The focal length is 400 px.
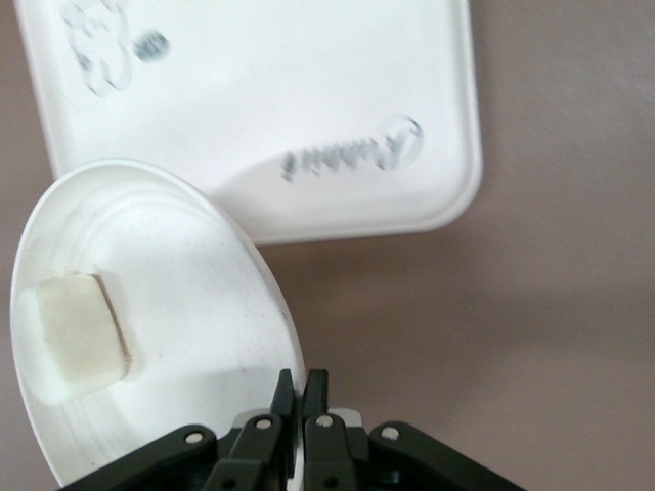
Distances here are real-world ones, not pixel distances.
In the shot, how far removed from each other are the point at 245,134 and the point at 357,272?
110 millimetres

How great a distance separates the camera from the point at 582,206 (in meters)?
0.19

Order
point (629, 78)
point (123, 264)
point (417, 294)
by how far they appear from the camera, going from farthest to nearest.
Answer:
1. point (417, 294)
2. point (123, 264)
3. point (629, 78)

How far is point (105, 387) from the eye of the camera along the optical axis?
232mm

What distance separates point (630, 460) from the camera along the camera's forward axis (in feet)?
0.68

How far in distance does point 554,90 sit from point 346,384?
0.20m

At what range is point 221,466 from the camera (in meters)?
0.09

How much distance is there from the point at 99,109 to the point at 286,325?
0.23 m

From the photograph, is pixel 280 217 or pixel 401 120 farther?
pixel 280 217

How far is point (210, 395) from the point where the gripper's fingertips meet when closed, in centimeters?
6.2

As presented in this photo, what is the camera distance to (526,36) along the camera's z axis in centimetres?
18.9

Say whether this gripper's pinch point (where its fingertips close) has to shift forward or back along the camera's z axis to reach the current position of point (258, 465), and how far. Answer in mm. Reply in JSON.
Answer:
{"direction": "back", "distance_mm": 73}

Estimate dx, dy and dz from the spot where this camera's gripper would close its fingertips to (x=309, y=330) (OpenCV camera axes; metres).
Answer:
(-0.003, -0.005, 0.097)

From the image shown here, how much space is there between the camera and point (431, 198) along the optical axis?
215mm

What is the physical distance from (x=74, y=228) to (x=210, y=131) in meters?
0.10

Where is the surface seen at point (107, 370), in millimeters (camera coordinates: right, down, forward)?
(-121, 68, 215)

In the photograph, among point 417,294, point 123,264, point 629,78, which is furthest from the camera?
point 417,294

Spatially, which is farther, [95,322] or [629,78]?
[95,322]

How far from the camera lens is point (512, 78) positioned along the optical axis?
0.19m

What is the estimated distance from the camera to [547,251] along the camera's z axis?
203 millimetres

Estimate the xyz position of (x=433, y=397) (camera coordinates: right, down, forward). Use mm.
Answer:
(63, 91, 239)

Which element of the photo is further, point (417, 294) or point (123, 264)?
point (417, 294)

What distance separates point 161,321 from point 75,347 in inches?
1.84

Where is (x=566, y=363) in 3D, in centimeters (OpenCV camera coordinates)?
(12.6, 6.2, 21.0)

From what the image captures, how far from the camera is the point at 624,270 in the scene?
19.2 cm

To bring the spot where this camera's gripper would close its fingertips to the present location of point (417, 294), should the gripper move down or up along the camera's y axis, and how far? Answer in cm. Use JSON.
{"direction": "up", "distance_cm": 3.2}

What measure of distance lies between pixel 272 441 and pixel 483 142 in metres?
0.17
